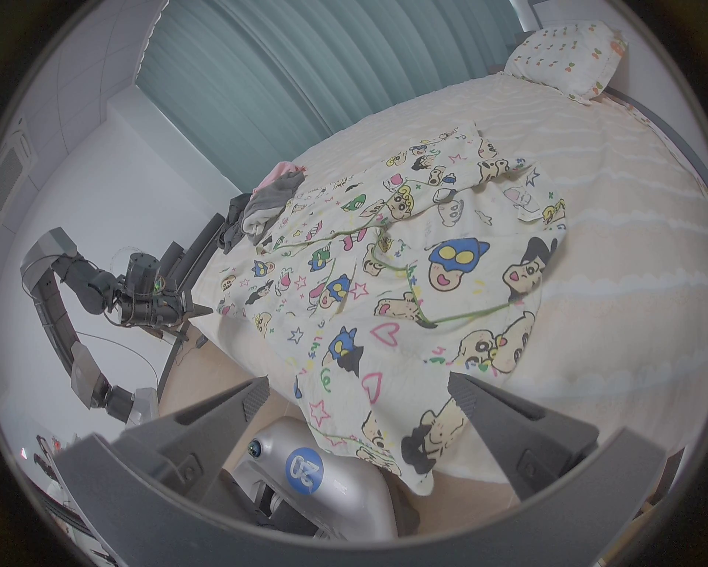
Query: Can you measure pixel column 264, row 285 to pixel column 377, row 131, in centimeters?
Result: I'd say 71.1 centimeters.
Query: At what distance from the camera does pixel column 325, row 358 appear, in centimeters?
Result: 18.1 centimeters.
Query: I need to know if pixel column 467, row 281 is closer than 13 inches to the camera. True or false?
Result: true
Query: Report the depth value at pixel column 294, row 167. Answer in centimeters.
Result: About 76.9 centimeters from the camera.
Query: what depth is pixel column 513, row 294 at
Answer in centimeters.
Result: Roughly 11.5 centimeters from the viewpoint.
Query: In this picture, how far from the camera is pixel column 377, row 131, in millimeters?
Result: Depth: 625 millimeters.
